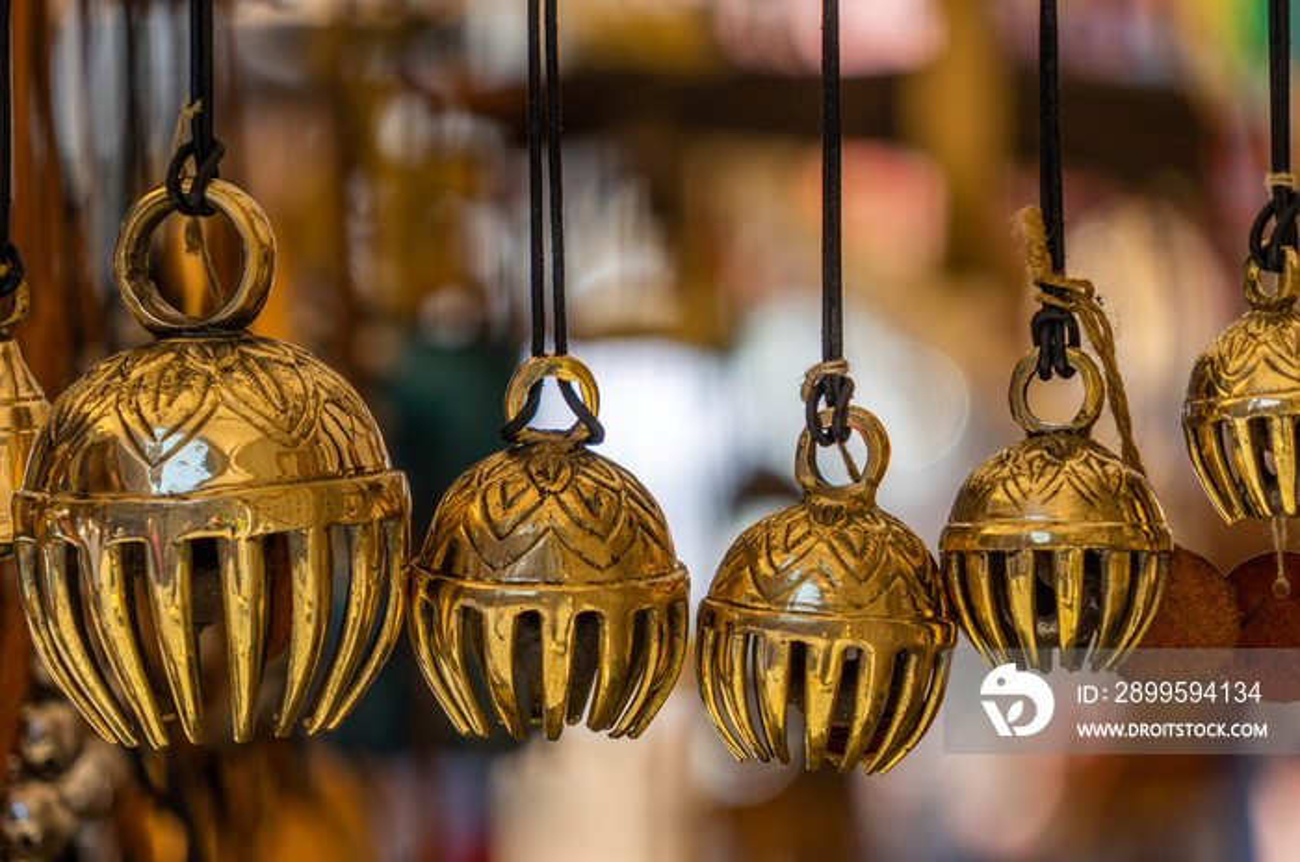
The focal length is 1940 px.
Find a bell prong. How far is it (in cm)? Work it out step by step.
Position in the image: (385, 628)
Edge pixels: (337, 727), (405, 519)
Size in the image = √((405 − 337)² + (727 − 519)²) = 219 px
Physical size ≈ 3.4 cm
Depth = focal length × physical size / size in the image = 1940 × 3.4 / 219 = 30.1 cm
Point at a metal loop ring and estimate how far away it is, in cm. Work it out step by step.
Position in the image: (145, 285)
Edge pixels: (116, 275), (273, 248)
Size in the image = √((273 − 116)² + (275 − 248)²) = 159 px
Physical size ≈ 2.4 cm
Depth = focal length × physical size / size in the image = 1940 × 2.4 / 159 = 29.3 cm
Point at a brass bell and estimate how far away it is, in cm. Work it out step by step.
Position in the image: (210, 515)
Edge pixels: (199, 738), (210, 186)
Size in the image = √((210 − 199)² + (738 − 186)²) = 552 px
Physical size ≈ 8.1 cm
Depth = focal length × physical size / size in the image = 1940 × 8.1 / 552 = 28.5 cm
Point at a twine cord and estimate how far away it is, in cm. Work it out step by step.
Position in the image: (1085, 314)
Edge pixels: (1024, 208), (1144, 474)
Size in the image = √((1144 − 1024)² + (474 − 208)²) = 292 px
Physical size ≈ 4.9 cm
Depth = focal length × physical size / size in the image = 1940 × 4.9 / 292 = 32.6 cm
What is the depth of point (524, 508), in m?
0.30
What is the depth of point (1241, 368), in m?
0.32
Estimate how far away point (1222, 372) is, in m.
0.33
